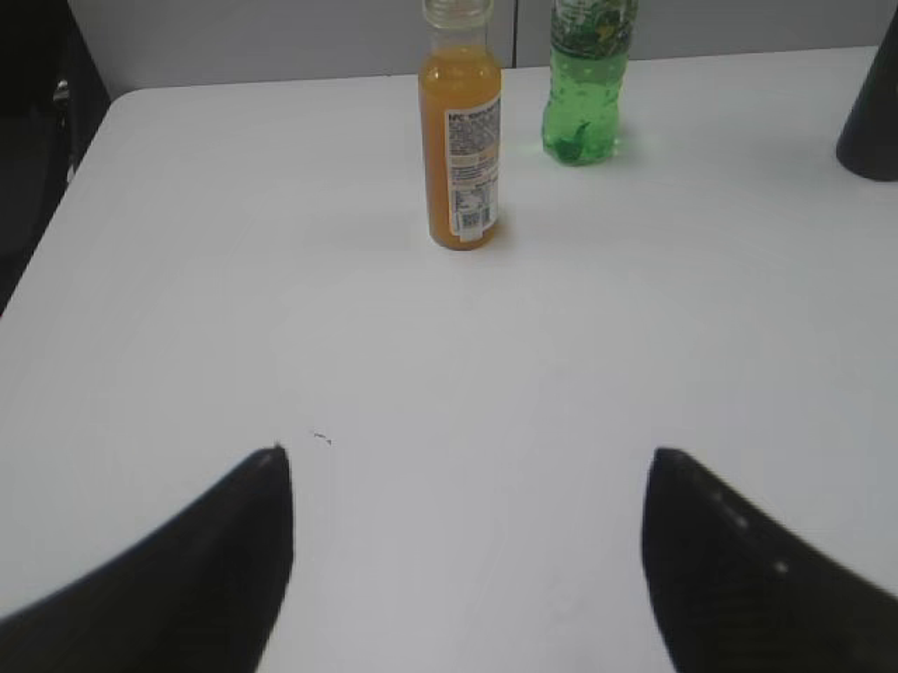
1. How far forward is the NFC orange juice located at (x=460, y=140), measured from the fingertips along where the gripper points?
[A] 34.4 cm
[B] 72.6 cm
A
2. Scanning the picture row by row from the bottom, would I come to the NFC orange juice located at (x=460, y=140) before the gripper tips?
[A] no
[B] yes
A
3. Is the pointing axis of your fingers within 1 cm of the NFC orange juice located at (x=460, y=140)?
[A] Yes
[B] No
B
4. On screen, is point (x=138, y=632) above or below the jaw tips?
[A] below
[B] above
A
